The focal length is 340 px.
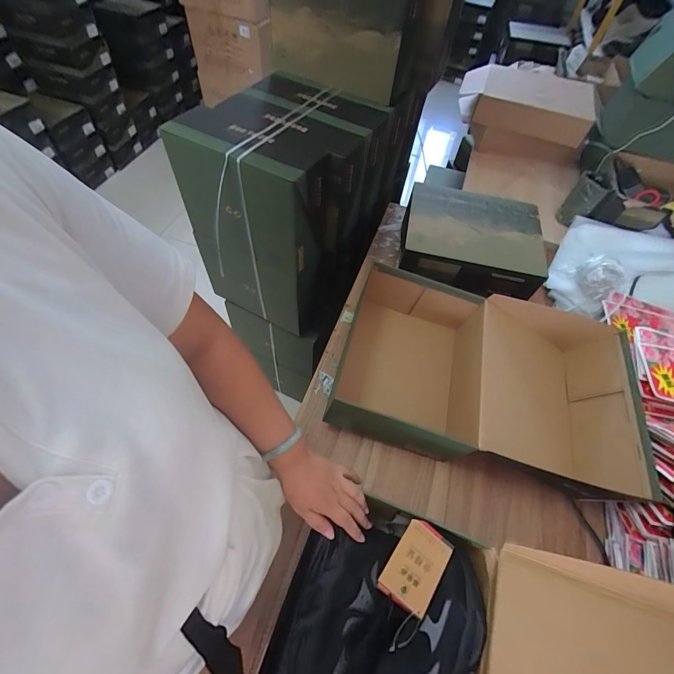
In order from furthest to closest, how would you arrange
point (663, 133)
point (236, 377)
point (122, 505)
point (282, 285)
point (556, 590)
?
point (663, 133) > point (282, 285) > point (556, 590) > point (236, 377) > point (122, 505)

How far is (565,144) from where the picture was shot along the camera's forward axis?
47.10 inches

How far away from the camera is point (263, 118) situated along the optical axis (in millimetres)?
779

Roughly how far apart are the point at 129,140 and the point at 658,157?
2.763 metres

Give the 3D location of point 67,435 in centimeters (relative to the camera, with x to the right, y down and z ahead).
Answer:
(-14.0, 5.2, 18.0)

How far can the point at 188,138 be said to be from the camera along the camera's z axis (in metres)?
0.692

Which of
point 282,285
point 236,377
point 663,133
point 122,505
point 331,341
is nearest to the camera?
point 122,505

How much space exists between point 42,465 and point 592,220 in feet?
4.122

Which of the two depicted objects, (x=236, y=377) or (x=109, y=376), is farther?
(x=236, y=377)

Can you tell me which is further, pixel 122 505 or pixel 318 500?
pixel 318 500

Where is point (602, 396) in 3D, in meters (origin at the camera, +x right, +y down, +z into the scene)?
(0.529, 0.120, 0.688)

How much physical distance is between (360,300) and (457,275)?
9.52 inches

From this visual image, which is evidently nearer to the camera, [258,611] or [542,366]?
[258,611]

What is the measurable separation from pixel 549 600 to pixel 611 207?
3.269 feet

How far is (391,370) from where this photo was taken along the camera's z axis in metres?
0.944

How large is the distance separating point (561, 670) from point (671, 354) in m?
0.583

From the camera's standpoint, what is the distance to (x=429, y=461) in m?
0.659

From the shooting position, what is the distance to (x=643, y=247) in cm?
94.2

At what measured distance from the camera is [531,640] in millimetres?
443

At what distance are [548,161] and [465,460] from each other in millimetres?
1215

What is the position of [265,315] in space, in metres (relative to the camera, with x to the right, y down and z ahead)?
(-0.214, -0.064, 1.034)

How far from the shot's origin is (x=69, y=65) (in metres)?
1.882

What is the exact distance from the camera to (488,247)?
31.39 inches
